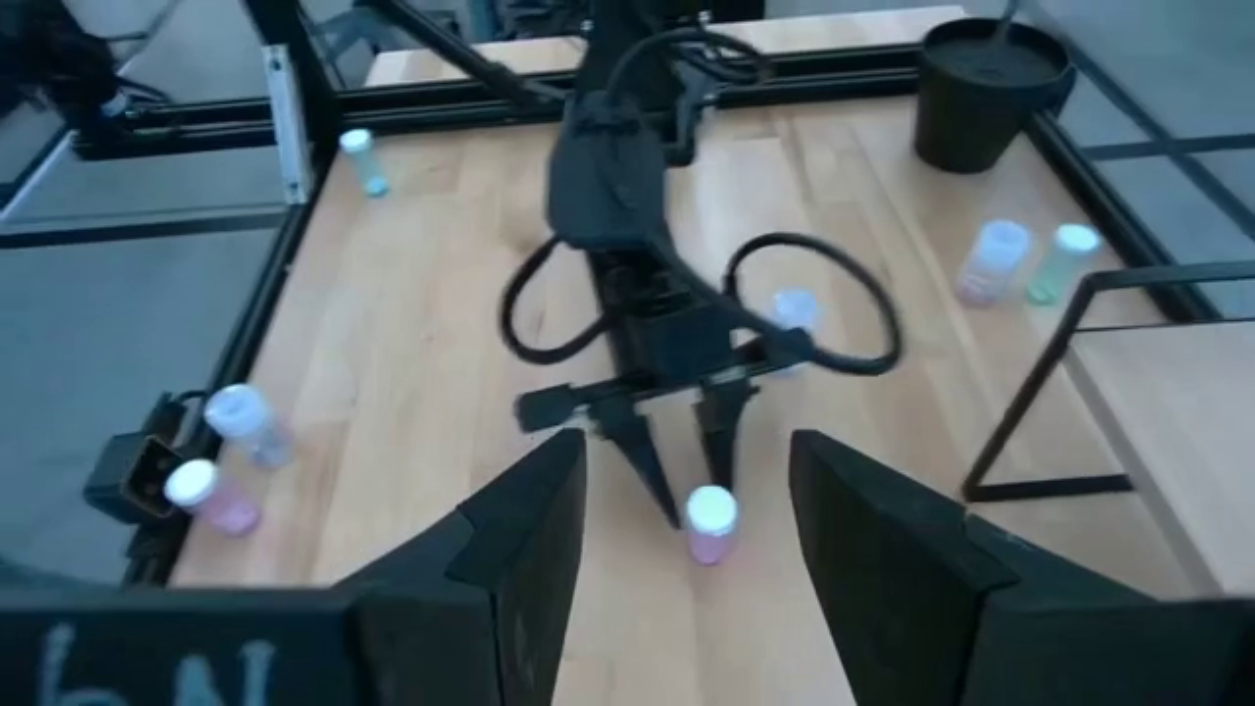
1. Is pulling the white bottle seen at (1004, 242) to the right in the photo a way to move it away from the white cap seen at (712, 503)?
yes
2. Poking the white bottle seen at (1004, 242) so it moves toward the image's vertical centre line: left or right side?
right
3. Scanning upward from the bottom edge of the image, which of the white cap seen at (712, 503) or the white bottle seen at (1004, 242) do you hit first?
the white cap
